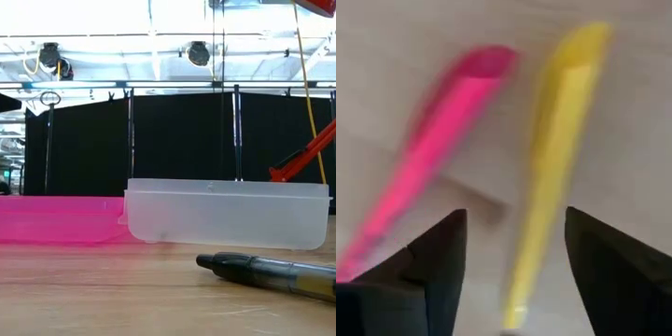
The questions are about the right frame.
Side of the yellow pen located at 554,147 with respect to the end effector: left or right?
Right
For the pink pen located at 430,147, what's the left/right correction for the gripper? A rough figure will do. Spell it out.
Left by thirty millimetres
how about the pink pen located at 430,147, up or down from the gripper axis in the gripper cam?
Up
